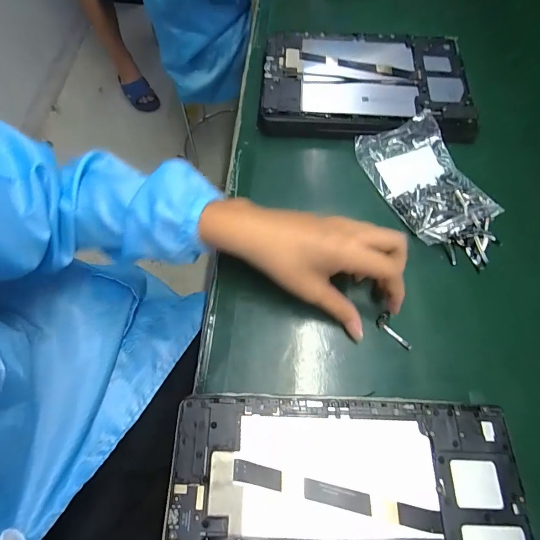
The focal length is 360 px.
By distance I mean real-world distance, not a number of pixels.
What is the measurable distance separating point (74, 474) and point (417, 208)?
0.41 metres

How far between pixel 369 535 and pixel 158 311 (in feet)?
1.16

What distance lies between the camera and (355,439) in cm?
26.9

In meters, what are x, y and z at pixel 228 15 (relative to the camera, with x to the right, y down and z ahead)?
(-0.087, -0.538, 0.735)

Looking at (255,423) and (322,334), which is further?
(322,334)

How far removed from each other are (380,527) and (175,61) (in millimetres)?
948

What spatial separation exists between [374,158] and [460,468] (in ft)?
0.98

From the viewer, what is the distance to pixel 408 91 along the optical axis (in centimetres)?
41.4

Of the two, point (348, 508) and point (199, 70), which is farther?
point (199, 70)

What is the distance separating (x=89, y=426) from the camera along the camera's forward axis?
0.35 metres

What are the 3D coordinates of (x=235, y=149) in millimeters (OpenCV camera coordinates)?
(-40, -139, 405)

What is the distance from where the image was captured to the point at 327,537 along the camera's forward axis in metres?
0.24

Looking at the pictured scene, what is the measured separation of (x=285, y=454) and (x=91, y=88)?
1616 mm

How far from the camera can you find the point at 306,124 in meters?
0.41

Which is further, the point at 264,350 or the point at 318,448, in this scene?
the point at 264,350

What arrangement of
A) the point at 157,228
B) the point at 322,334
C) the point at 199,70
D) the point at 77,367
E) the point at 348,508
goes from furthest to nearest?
the point at 199,70, the point at 77,367, the point at 322,334, the point at 157,228, the point at 348,508

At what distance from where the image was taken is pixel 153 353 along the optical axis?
43.0 cm

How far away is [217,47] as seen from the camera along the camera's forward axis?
30.79 inches

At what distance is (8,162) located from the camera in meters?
0.28

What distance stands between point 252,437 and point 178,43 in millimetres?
835

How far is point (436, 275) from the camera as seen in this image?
0.35 meters

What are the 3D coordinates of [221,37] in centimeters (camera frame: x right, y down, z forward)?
(-10.7, -51.3, 77.0)

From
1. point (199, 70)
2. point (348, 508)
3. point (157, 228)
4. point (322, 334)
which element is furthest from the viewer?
point (199, 70)
